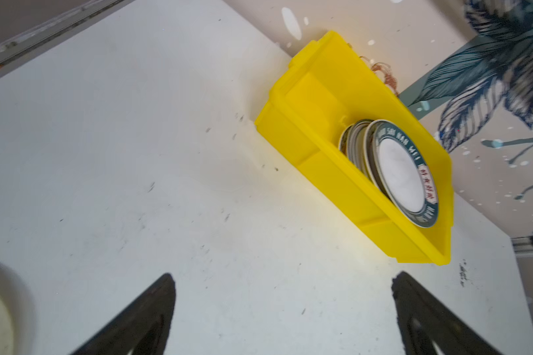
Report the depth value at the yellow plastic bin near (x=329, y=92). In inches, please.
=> Around 19.9 in
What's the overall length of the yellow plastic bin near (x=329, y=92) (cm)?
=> Around 36.1 cm
